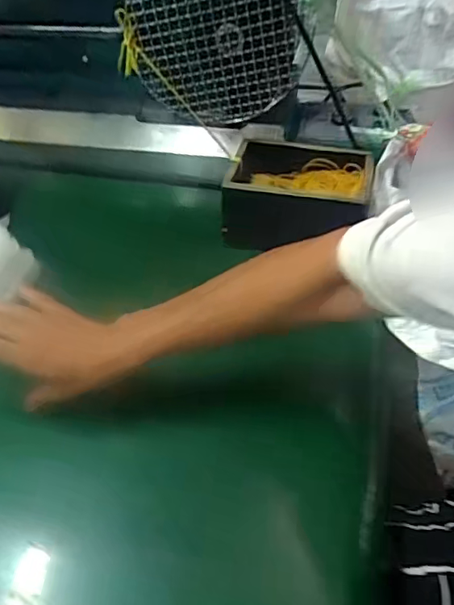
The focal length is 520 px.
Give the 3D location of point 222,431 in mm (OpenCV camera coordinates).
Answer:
(-6, 123, 491)

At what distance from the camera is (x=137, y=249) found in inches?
31.41

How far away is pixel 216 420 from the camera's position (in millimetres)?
503

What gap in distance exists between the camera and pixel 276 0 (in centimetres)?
55.5

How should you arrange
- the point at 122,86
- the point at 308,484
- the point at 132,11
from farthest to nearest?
the point at 122,86 > the point at 132,11 > the point at 308,484

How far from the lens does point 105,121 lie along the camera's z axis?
76.4cm

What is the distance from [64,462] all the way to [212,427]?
14.3 centimetres

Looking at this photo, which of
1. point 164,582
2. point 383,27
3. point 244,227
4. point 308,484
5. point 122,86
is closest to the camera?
point 164,582

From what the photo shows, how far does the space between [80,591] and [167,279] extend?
488mm

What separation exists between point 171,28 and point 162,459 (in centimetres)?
46.7

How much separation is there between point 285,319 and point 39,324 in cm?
23.2

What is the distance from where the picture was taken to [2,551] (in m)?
0.42

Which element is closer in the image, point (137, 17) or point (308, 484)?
point (308, 484)

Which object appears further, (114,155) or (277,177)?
(114,155)

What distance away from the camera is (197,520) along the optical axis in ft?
1.43

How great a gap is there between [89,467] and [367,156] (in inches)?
19.27

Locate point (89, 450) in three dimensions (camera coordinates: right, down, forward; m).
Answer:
(-0.131, 0.141, 0.480)

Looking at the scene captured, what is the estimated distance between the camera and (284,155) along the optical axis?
0.69m

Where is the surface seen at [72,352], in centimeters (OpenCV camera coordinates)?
(-14.4, 4.6, 46.7)

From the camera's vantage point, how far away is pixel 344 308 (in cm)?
41.6

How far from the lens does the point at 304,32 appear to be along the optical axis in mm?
576

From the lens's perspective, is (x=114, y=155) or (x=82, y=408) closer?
(x=82, y=408)

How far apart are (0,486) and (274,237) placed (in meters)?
0.42
